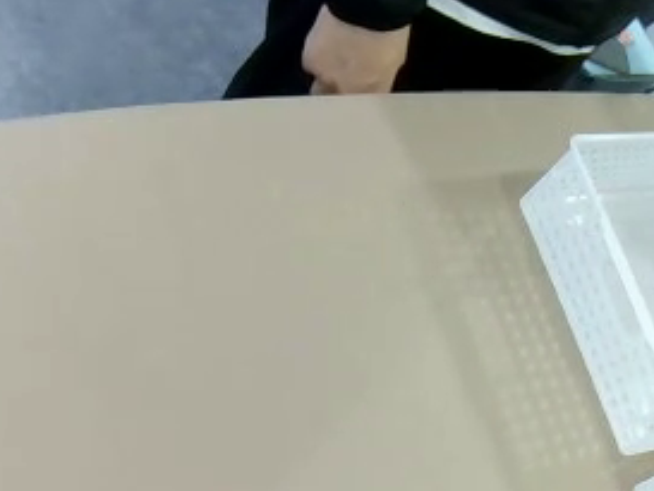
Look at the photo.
What's the camera's distance to the spot at <135, 92>? [cm] A rough figure will do.
Estimated at 159 cm.
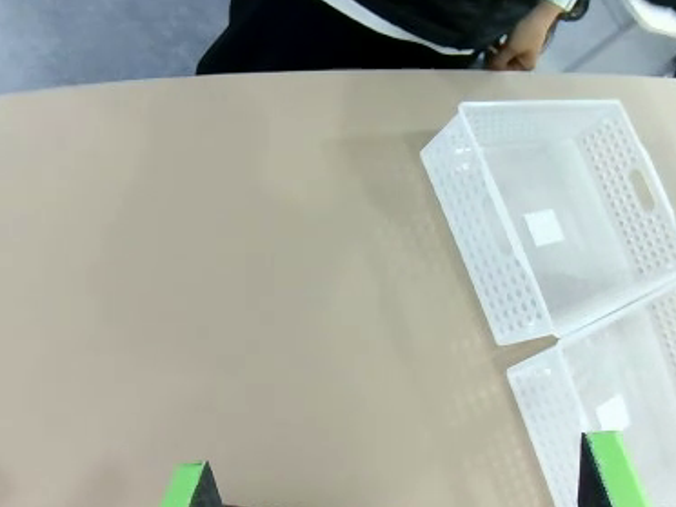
What's the camera's distance to the spot at <300, 89>? [cm] A rough figure will do.
Estimated at 56 cm.
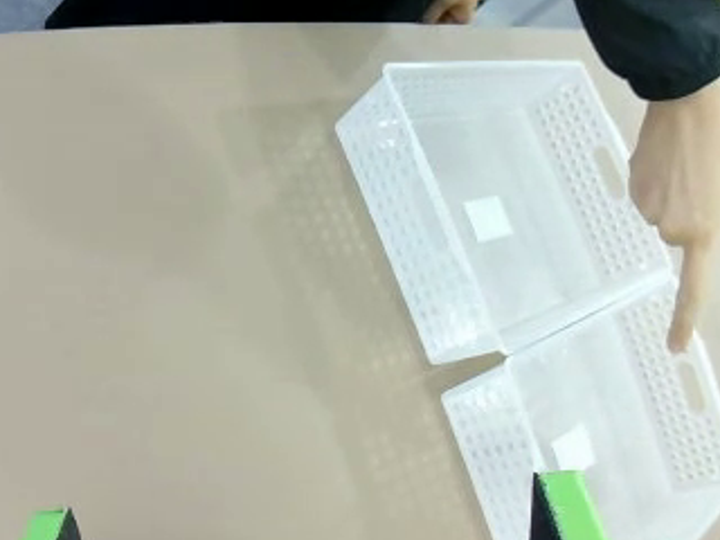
What's the camera's distance to the spot at <358, 426>? [cm] A rough figure will do.
Estimated at 53 cm.
